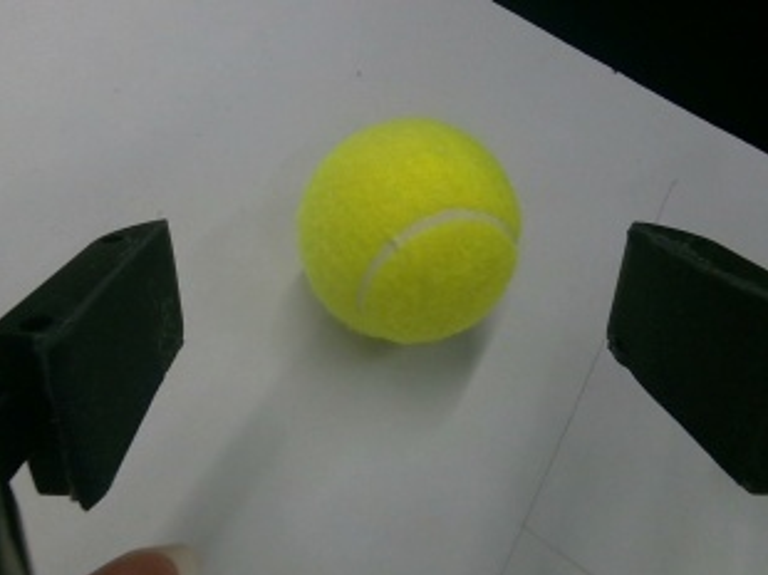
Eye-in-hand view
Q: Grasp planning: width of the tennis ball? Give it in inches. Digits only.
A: 2.4
